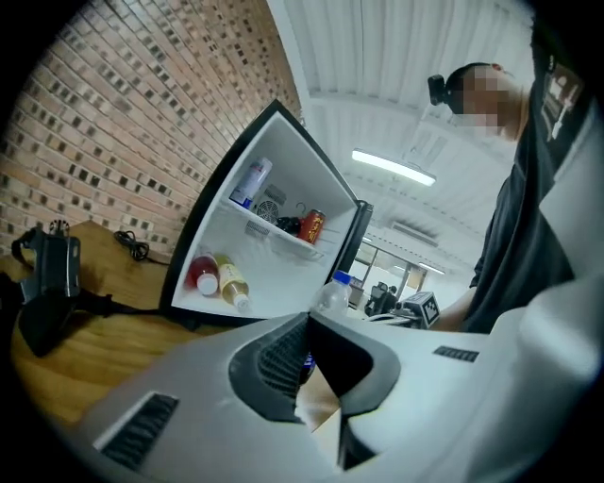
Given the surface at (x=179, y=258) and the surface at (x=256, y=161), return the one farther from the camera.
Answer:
the surface at (x=256, y=161)
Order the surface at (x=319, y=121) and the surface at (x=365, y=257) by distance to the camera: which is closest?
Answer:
the surface at (x=319, y=121)
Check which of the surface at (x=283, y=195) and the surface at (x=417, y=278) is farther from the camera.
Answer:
the surface at (x=417, y=278)
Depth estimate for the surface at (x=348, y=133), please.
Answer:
roughly 2.04 m
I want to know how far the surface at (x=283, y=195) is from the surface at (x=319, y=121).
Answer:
roughly 2.37 m
